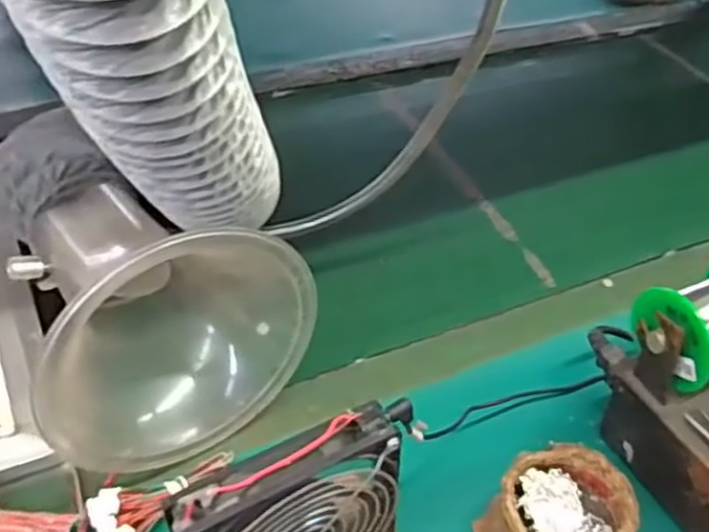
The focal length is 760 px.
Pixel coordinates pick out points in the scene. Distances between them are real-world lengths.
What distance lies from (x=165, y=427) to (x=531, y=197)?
1.705 feet

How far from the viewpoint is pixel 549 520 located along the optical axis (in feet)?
1.560

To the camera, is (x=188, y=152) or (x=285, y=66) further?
(x=285, y=66)

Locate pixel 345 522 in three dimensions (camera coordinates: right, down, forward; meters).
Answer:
(-0.004, 0.142, 0.419)

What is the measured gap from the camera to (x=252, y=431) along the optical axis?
0.543m

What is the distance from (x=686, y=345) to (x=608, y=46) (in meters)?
0.683

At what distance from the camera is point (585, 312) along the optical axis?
62.0cm

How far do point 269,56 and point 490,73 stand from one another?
0.268m

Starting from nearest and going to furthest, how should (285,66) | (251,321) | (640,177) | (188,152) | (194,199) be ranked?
(188,152) → (194,199) → (251,321) → (640,177) → (285,66)

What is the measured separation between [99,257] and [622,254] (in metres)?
0.552

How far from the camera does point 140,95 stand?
34.7 cm

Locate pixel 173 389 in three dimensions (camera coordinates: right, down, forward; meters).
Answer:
(-0.112, 0.079, 0.497)

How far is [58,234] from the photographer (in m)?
0.529

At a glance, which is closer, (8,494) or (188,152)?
(188,152)

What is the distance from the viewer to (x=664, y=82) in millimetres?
896

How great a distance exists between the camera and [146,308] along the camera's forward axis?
1.838 feet

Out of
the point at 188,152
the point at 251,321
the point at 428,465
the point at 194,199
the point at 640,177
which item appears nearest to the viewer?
the point at 188,152

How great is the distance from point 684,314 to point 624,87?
51.1 cm

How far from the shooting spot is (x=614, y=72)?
0.897 meters

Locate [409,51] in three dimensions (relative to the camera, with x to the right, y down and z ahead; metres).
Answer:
(0.071, -0.270, 0.965)

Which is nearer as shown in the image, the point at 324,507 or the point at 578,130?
the point at 324,507

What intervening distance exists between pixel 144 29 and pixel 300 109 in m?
0.590

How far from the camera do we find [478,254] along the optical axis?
2.309 ft
